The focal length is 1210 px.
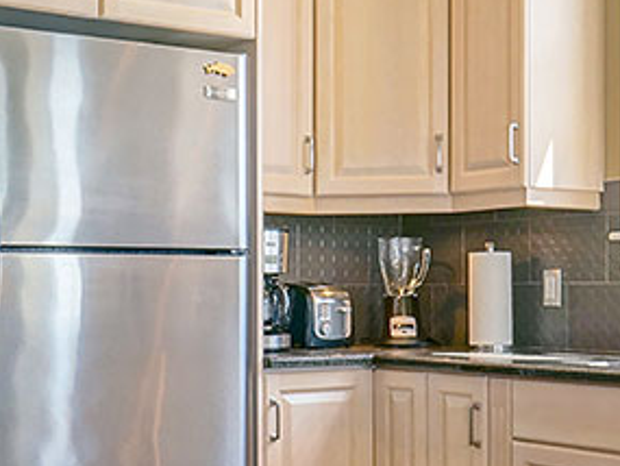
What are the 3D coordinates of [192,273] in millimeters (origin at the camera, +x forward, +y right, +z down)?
(2947, -288, 99)

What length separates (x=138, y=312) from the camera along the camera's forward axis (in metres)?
2.85

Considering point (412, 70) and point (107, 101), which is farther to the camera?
point (412, 70)

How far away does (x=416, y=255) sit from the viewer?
13.2 feet

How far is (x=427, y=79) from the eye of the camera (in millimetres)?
3661

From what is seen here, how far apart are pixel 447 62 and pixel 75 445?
1.64m

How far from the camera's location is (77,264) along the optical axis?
2.76 metres

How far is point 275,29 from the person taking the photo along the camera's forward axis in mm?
3637

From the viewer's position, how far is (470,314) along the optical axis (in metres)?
3.70

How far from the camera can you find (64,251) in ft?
9.02

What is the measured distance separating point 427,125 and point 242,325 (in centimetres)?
98

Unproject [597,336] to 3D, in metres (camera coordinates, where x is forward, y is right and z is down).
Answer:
(3.53, 0.83, 0.30)

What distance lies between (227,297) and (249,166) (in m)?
0.37

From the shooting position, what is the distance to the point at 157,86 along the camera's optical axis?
2912 mm

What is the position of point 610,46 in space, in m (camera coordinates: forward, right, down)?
(3.59, 0.87, -0.54)

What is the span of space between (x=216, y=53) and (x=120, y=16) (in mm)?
253

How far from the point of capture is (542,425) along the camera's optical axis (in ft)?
9.64

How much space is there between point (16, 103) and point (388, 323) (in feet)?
5.62

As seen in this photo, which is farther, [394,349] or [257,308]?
[394,349]

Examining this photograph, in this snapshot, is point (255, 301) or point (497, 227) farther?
point (497, 227)

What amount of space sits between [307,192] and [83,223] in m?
1.03
